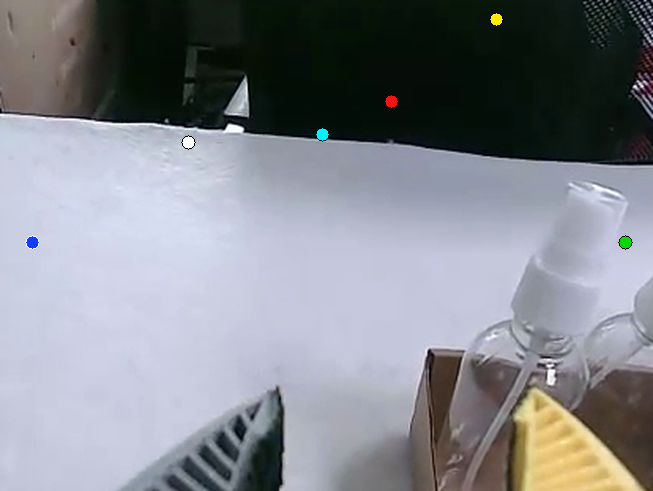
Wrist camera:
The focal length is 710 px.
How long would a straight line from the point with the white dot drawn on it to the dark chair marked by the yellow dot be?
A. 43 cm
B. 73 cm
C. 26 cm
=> C. 26 cm
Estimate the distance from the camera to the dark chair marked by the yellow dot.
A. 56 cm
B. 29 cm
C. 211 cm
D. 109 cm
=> A. 56 cm
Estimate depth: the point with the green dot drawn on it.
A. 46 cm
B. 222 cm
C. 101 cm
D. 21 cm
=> A. 46 cm
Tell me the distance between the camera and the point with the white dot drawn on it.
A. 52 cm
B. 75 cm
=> A. 52 cm
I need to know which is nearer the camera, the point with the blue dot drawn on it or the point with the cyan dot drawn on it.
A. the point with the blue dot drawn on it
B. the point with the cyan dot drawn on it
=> A. the point with the blue dot drawn on it
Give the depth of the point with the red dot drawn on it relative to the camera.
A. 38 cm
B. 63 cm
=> B. 63 cm
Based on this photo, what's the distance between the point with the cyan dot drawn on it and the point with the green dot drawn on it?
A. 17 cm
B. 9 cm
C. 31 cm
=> C. 31 cm
